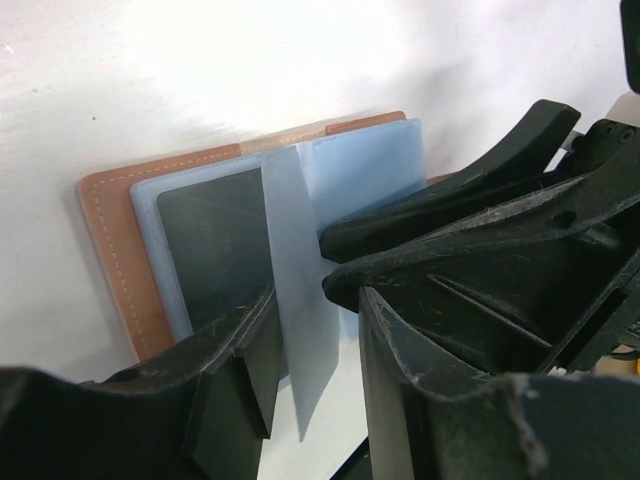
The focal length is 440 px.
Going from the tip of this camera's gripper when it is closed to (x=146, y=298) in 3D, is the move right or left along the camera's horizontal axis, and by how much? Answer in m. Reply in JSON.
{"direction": "left", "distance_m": 0.058}

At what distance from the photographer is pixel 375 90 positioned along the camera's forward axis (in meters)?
0.216

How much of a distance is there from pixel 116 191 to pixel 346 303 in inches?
3.29

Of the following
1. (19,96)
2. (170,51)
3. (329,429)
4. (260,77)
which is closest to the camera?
(19,96)

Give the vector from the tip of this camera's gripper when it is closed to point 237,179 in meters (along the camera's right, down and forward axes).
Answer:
(-0.030, -0.040, 0.010)

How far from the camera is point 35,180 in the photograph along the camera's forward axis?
0.124 metres

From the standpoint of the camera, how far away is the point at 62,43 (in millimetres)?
126

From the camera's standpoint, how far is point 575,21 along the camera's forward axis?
39.0 cm

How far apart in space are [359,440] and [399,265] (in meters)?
0.132

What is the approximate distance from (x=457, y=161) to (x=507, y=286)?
141 millimetres

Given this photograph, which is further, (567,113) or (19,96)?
(567,113)

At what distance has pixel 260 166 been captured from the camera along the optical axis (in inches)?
6.51

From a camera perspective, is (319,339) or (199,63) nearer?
(199,63)

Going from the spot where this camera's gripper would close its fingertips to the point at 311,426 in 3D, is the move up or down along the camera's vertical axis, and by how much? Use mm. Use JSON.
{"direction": "down", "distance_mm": 71}

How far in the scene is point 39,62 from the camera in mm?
123

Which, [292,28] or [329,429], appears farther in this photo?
[329,429]

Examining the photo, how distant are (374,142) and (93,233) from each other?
124 mm

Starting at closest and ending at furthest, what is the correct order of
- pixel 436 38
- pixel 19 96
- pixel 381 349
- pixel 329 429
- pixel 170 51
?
pixel 381 349
pixel 19 96
pixel 170 51
pixel 329 429
pixel 436 38

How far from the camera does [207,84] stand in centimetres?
15.7

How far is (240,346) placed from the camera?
0.293 feet

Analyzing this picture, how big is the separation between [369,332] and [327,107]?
0.128 m

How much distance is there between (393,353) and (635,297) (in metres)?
0.110

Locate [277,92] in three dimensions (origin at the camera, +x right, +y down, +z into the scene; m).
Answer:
(-0.017, -0.060, 0.177)

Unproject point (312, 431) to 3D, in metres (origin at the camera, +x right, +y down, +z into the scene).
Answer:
(-0.004, 0.092, 0.206)

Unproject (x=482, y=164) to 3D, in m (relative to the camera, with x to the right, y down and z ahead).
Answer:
(0.071, -0.033, 0.188)

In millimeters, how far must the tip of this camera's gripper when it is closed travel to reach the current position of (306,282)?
30

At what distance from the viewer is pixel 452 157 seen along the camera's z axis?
26.8 cm
